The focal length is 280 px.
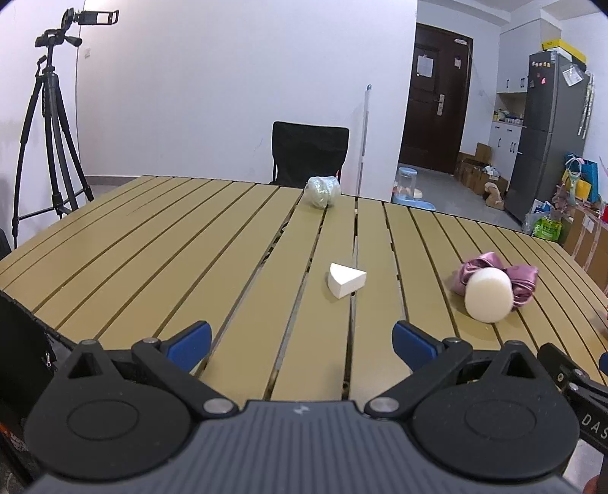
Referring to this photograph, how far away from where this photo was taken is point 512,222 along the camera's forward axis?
2250mm

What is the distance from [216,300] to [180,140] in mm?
1964

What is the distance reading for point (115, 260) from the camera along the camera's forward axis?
0.336 meters

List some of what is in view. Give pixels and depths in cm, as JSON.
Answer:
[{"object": "slatted tan worktop", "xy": [190, 243], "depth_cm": 39.3}]

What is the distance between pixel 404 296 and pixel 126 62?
8.371ft

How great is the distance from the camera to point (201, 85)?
64.02 inches

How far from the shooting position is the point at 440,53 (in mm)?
2883

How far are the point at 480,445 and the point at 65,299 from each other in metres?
0.390

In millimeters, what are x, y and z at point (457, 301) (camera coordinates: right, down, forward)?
(197, 61, 319)

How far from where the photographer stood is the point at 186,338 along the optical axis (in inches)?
4.38

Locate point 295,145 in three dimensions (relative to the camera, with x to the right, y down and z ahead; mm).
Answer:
(-33, -512, 1274)

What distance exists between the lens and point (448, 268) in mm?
390

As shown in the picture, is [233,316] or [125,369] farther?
[233,316]

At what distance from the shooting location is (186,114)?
1.741 metres

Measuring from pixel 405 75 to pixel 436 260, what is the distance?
1534 millimetres

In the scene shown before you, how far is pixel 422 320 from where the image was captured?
0.287 m

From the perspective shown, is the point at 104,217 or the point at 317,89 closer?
the point at 104,217

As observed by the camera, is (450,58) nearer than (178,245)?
No
